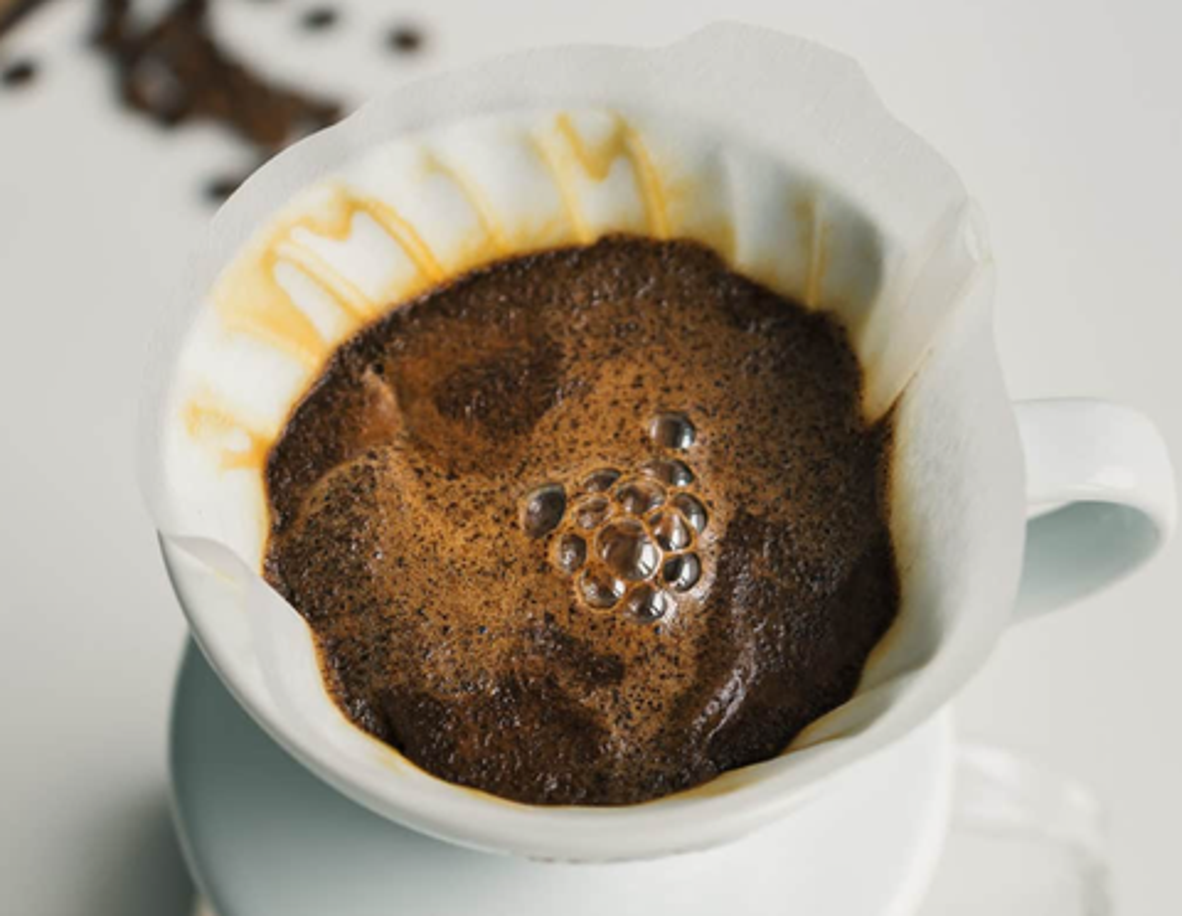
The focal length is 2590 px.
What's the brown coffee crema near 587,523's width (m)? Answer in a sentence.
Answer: In reality, the brown coffee crema near 587,523 is 0.084 m wide.
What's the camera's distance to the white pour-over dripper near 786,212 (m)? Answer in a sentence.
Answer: In this image, the depth of the white pour-over dripper near 786,212 is roughly 0.361 m.
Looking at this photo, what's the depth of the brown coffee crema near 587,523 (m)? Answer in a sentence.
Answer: The distance between the lens and the brown coffee crema near 587,523 is 0.353 m.
